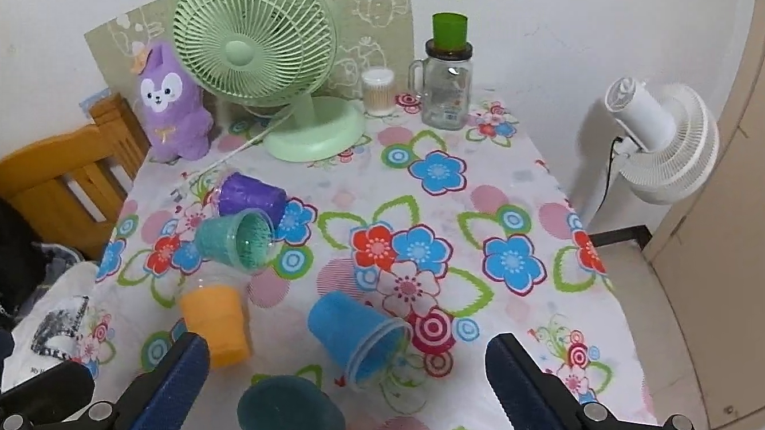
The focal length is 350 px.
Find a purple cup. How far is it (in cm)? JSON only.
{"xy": [252, 193], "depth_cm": 42.2}
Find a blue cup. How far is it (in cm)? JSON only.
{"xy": [358, 339], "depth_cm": 28.0}
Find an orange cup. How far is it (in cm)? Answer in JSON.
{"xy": [216, 324], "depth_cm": 31.9}
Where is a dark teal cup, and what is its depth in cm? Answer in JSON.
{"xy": [290, 414], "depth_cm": 21.1}
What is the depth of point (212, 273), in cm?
42.5
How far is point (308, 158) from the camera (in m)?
0.529
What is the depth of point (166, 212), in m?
0.509
